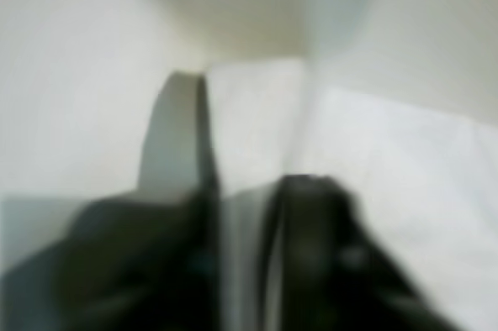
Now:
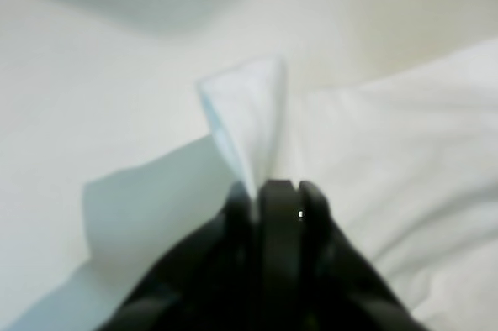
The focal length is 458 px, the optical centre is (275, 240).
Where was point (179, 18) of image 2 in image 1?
[262, 47]
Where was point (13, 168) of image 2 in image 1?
out of view
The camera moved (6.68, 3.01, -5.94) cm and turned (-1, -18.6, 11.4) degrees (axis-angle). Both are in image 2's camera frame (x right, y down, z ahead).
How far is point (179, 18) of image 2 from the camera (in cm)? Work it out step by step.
In image 1: (262, 47)
Lens distortion: small
With the camera's turn undone = (262, 47) rotated by (1, 18.6, -11.4) degrees = (373, 23)
Shift in x = 373 - 179 = 194 px
Pixels from centre = 373 - 275 = 98 px
Depth = (focal length * move right - pixels from centre * move ahead) / shift = (458 * 6.68 - 98 * (-5.94)) / 194 = (3059.44 - (-582.12)) / 194 = 3641.56 / 194 = 18.8 cm
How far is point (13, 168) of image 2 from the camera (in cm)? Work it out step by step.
In image 1: out of view, so can't triangulate
Estimated depth ~ 16.9 cm
